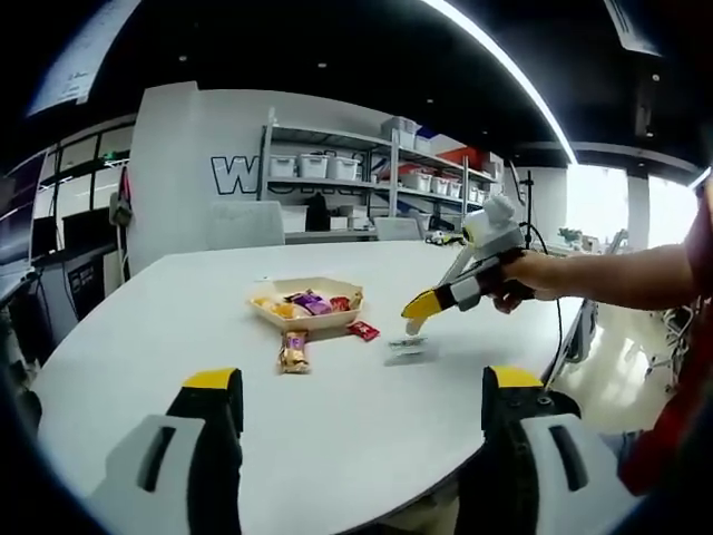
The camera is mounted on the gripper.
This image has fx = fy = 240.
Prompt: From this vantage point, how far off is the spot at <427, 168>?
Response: 361.2 centimetres

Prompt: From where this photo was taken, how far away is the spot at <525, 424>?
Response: 5.3 centimetres

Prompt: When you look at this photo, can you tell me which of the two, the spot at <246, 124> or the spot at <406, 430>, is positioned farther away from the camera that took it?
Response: the spot at <246, 124>

